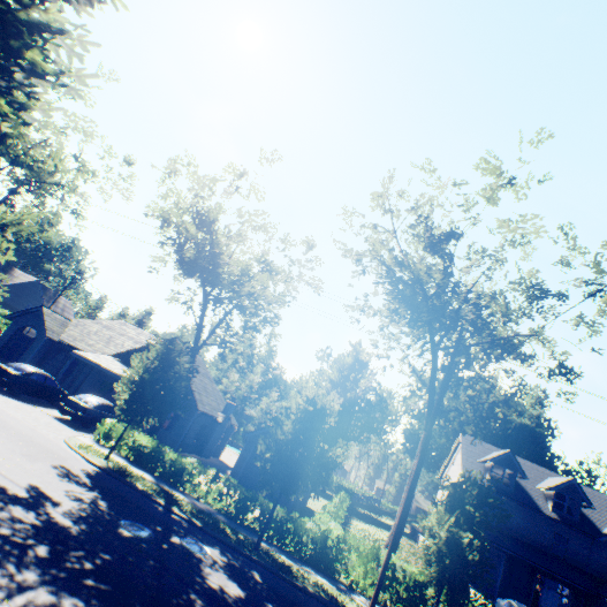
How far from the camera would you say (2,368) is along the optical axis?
21.9 meters

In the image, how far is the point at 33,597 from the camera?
7.14 meters

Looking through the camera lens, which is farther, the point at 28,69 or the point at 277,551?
the point at 277,551

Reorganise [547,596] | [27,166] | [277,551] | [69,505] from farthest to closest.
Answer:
1. [27,166]
2. [547,596]
3. [277,551]
4. [69,505]

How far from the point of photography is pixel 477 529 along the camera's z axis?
1320 cm

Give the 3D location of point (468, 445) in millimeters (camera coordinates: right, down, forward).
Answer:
(15817, 13455, 34304)

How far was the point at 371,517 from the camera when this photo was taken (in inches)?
2028

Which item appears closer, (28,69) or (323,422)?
(28,69)

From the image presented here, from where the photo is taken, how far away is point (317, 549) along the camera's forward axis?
674 inches

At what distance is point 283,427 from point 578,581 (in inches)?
1047

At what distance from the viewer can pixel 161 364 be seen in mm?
18897

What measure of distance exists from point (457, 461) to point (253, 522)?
24.8 metres

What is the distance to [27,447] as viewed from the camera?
14799 millimetres

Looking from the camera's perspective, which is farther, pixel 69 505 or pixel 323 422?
pixel 323 422

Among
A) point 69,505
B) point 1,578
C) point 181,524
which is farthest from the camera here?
point 181,524

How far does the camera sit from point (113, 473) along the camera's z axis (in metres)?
16.3

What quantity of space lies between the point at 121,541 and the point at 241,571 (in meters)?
4.25

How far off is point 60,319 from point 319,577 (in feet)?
109

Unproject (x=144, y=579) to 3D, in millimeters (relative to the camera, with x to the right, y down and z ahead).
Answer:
(-3817, 6732, 9436)

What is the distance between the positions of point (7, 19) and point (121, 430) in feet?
66.8

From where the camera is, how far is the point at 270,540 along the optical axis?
1794 cm

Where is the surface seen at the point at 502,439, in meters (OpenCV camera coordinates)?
(35.71, 24.14, 63.68)

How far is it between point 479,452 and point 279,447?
84.5ft
